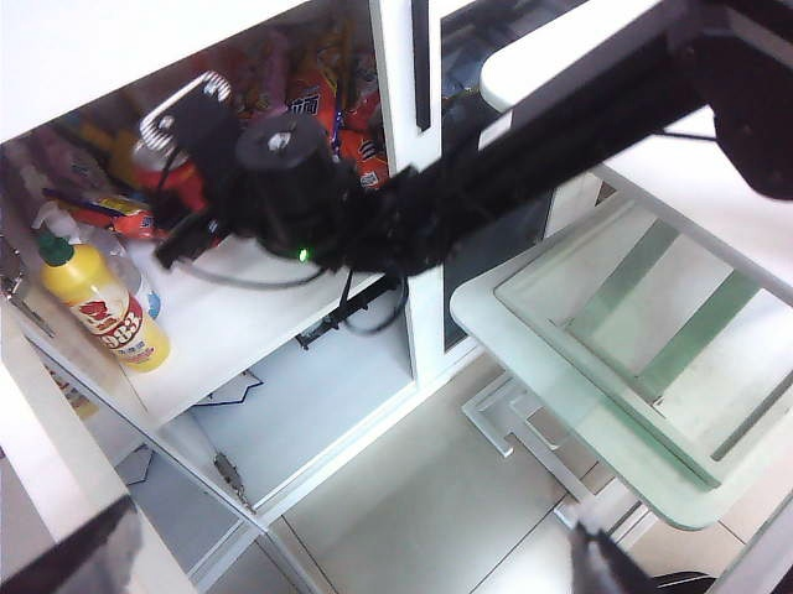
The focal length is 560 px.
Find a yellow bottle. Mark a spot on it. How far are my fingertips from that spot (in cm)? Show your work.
Where the fingertips would meet: at (352, 523), depth ≈ 9.5 cm
Yellow bottle: at (76, 272), depth ≈ 56.7 cm
Ahead = object depth - fingertip depth = 56.7 - 9.5 = 47.2 cm
Right of the fingertips ≈ -32.2 cm
Down from the fingertips ≈ -6.4 cm
Straight-line distance = √(ahead² + right² + down²) = √(47.2² + (-32.2)² + (-6.4)²) = 57.5 cm
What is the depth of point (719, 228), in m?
0.431
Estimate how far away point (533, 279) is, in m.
0.886
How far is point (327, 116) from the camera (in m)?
0.821
